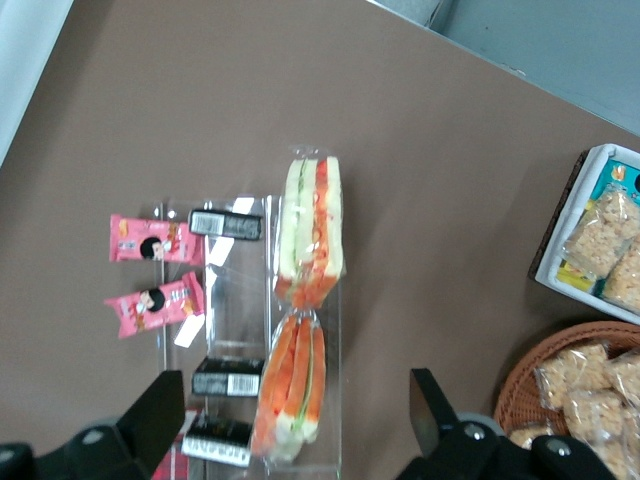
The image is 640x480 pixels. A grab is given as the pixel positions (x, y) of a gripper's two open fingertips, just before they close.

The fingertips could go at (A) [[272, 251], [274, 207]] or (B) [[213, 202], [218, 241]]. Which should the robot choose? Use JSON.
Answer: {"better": "B", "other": "blocked"}

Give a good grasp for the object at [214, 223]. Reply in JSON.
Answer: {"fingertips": [[229, 246], [234, 202]]}

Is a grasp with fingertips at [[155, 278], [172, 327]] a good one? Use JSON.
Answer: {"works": true}

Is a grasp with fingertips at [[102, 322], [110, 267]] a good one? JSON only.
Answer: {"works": false, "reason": "slips"}

